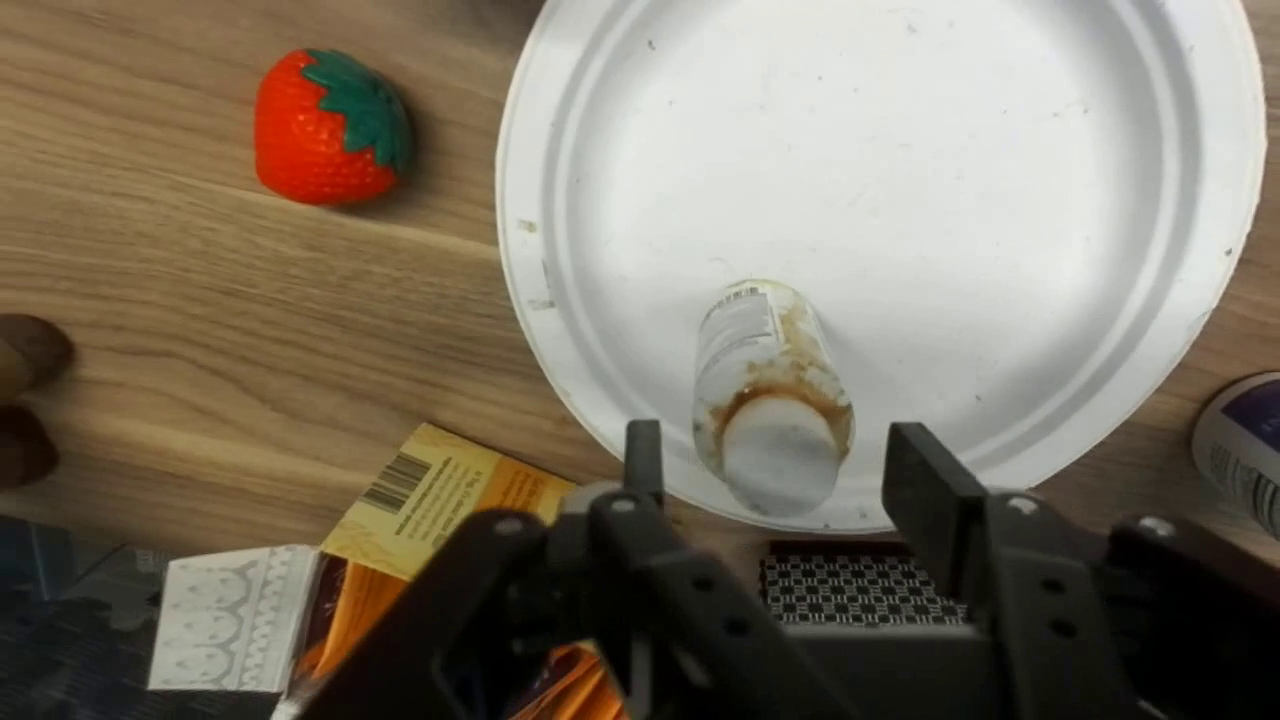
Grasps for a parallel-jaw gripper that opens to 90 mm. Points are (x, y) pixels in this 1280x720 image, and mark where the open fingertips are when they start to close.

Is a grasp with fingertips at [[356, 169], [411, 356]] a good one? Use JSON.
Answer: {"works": false, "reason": "finger_hits_object"}

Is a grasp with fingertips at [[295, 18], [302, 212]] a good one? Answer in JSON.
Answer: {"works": true}

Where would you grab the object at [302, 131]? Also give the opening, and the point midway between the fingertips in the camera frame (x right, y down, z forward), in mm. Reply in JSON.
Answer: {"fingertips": [[322, 12], [386, 227]], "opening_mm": 66, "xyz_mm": [-92, -76, 234]}

